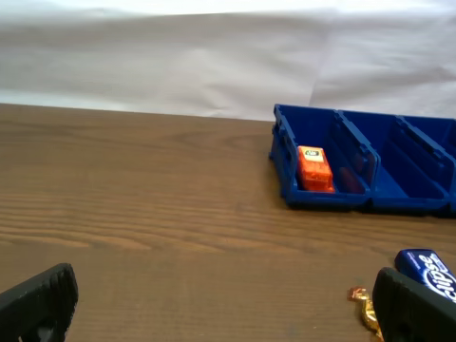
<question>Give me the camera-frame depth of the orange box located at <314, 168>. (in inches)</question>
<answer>About 15.6 in.</answer>
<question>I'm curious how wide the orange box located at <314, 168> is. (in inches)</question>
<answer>About 1.7 in.</answer>
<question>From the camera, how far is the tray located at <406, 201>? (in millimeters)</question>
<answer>About 380 mm.</answer>
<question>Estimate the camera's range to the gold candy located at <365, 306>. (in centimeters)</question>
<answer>About 27.6 cm.</answer>
